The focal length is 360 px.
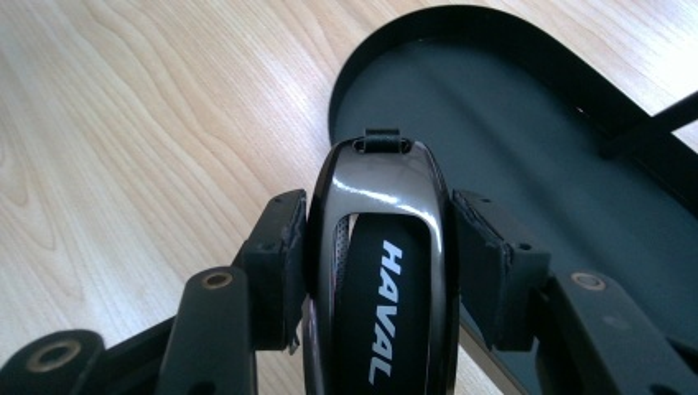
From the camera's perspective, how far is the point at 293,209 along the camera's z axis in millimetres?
87

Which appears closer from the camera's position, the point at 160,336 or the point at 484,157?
the point at 160,336

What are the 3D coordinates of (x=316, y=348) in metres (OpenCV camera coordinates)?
(-0.007, 0.035, 0.083)

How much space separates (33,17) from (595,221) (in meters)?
0.421

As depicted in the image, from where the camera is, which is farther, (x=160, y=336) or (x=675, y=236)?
(x=675, y=236)

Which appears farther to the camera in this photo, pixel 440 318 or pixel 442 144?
pixel 442 144

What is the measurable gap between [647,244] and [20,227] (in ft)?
1.280

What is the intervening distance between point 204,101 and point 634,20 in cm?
30.4

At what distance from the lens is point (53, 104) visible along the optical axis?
253mm

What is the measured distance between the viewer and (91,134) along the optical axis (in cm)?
24.6

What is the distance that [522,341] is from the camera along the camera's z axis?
0.235 feet

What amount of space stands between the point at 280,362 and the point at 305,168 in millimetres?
117

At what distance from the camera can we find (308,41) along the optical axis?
25.5 cm

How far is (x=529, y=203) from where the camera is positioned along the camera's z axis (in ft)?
0.716

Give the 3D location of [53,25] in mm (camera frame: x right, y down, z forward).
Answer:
(-223, -130, 270)

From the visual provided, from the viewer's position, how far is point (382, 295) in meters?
0.081

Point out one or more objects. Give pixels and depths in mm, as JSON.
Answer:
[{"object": "black tray", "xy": [494, 91], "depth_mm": 237}, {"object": "glossy black HAVAL key fob", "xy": [379, 278], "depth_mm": 82}]

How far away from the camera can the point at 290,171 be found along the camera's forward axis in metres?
0.232
